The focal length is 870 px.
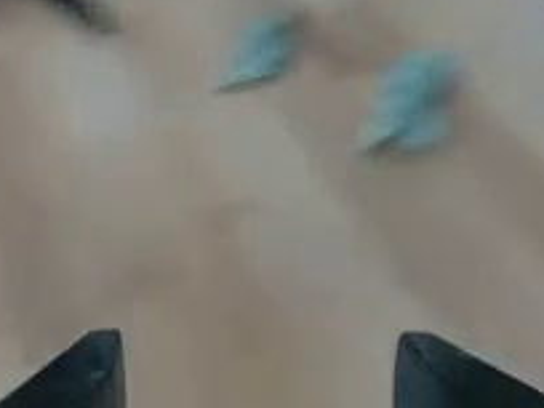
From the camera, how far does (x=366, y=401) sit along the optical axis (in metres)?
0.27

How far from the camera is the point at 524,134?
33.3cm

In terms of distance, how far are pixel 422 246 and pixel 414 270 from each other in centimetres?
1.0

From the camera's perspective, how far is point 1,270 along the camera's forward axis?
13.30 inches

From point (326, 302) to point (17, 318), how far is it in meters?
0.12

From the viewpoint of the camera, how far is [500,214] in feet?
1.01

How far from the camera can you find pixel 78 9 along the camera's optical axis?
0.30 m

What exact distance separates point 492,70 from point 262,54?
10.0 centimetres

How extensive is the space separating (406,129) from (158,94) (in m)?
0.12

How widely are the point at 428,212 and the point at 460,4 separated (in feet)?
0.42

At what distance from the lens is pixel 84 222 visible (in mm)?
348

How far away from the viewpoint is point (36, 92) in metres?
0.42

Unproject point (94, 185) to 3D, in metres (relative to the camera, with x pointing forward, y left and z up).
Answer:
(0.363, 0.076, 0.008)

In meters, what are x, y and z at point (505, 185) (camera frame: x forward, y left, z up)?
(0.316, -0.082, 0.006)

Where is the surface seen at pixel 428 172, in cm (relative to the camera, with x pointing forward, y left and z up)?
(32.9, -5.7, 1.2)

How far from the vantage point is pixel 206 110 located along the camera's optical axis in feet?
1.25

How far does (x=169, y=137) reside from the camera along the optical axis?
1.233 feet
